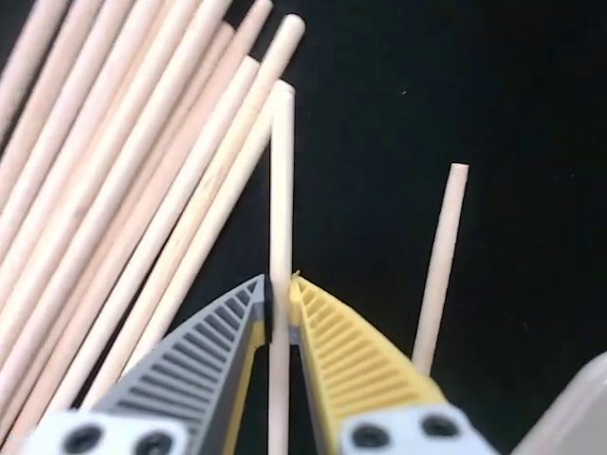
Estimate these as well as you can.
[request] Find the distance between the single stick near (282, 171) and the camera.
Options: 62 millimetres | 129 millimetres
[reply] 129 millimetres
[request] Checking: how far is pixel (574, 25) from my camera right now?
Options: 125 millimetres | 206 millimetres
[reply] 125 millimetres
[request] Distance of the lone stick near (438, 265) from the lens?
Options: 21 millimetres | 74 millimetres | 138 millimetres | 40 millimetres
[reply] 138 millimetres
[request] Depth check: is pixel (327, 405) in front of pixel (544, 246) from the camera's point of view?
Options: No | Yes
[reply] Yes
[request] From the camera, how far is pixel (219, 22)?
Options: 125 millimetres | 30 millimetres | 255 millimetres | 61 millimetres
[reply] 125 millimetres
[request] How far off is pixel (560, 377) from whoever took this picture?
Options: 145 millimetres | 79 millimetres
[reply] 145 millimetres
[request] Tell me if pixel (455, 139) is beyond 300 millimetres from the camera.
Options: No | Yes
[reply] No
[request] how far apart pixel (560, 377) and the single stick near (282, 171)
Options: 409 millimetres | 218 millimetres | 116 millimetres
[reply] 116 millimetres
